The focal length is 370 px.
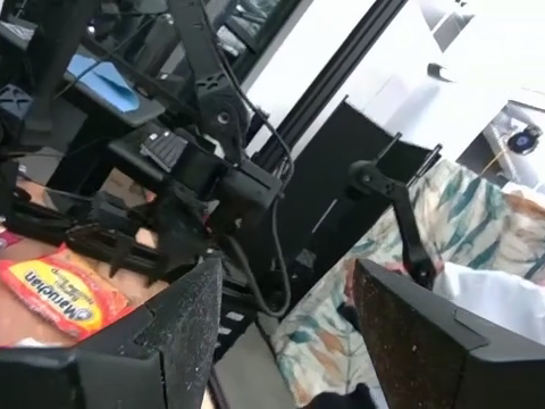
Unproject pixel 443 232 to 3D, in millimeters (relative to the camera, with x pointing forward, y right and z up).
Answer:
(2234, 1011, -166)

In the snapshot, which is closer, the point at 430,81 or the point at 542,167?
the point at 430,81

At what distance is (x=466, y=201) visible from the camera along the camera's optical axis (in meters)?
2.227

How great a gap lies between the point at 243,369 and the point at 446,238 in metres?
1.403

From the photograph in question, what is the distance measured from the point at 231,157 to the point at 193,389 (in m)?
0.380

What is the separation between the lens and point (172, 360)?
61 millimetres

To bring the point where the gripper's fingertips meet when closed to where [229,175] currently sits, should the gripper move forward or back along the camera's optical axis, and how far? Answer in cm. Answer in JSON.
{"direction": "forward", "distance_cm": 33.7}

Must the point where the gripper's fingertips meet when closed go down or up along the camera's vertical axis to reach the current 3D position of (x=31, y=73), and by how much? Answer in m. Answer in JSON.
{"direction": "up", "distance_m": 0.180}

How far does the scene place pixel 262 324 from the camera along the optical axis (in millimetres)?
2731

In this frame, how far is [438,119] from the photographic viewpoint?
9.971ft

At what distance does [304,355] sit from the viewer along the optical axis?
2.318m

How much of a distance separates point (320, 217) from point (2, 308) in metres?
2.632

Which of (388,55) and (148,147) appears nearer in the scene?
(148,147)

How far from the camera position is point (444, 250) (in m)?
2.174

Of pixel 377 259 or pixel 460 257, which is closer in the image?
pixel 460 257

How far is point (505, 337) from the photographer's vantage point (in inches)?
2.51

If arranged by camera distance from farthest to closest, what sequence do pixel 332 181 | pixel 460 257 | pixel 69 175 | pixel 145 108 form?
pixel 332 181 → pixel 460 257 → pixel 145 108 → pixel 69 175

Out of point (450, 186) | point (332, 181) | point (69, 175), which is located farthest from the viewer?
point (332, 181)

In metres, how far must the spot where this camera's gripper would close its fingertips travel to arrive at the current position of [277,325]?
2.724

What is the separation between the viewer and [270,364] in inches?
91.79

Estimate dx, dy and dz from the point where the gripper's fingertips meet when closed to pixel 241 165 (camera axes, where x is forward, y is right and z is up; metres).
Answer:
(0.339, -0.043, 0.068)

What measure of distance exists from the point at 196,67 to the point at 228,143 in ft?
0.321

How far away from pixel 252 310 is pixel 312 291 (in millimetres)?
1818

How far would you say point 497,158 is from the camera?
3712 mm

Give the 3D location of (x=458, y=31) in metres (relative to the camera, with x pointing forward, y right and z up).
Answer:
(3.332, 1.635, 1.531)

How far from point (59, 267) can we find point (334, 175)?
2.640 meters

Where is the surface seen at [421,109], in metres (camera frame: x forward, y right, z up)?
(3.102, 1.226, 0.782)
